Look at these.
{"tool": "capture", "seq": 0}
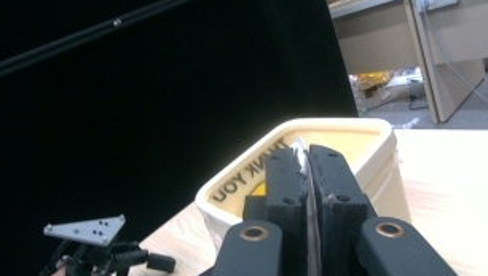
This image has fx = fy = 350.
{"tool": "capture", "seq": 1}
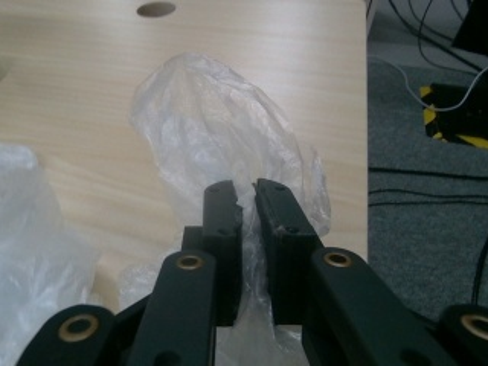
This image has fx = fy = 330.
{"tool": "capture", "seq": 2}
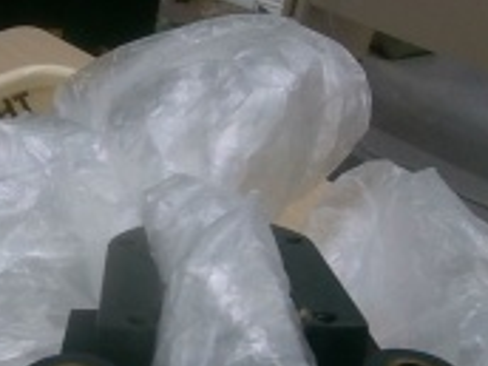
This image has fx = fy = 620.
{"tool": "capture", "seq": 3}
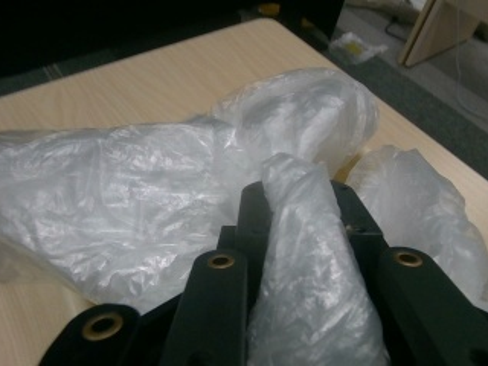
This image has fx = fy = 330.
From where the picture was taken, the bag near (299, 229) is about 7.9 centimeters away.
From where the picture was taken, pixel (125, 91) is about 42.1 centimeters away.
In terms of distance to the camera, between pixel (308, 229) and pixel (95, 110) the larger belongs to pixel (95, 110).
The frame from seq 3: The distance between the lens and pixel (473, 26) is 167.3 centimeters.
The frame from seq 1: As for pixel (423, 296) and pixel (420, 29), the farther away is pixel (420, 29).
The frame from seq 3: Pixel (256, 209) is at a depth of 9.1 centimeters.
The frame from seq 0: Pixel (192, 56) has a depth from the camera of 148.5 centimeters.
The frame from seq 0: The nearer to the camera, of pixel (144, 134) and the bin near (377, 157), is the bin near (377, 157).
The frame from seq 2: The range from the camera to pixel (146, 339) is 7.8 centimeters.
